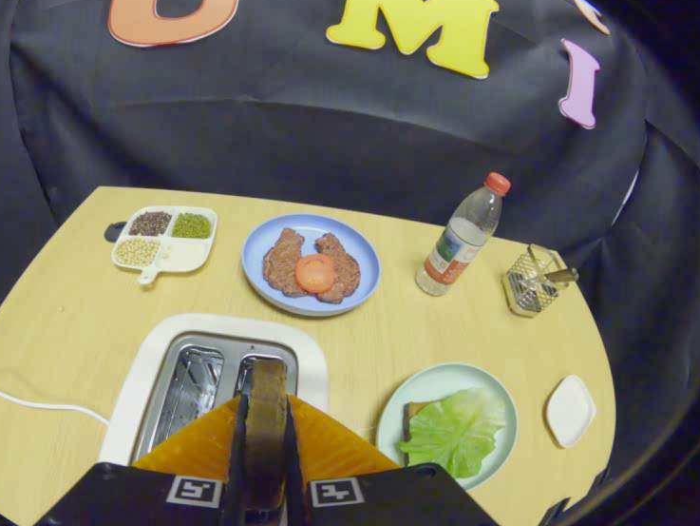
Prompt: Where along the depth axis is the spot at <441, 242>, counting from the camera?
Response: 17.6 in

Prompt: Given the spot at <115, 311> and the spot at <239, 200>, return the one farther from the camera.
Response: the spot at <239, 200>

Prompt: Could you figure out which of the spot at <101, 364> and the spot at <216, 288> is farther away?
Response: the spot at <216, 288>

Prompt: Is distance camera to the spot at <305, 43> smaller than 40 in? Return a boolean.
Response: true

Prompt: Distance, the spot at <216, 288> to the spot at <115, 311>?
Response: 5.8 in

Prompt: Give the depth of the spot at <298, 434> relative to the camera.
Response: 3.9 in

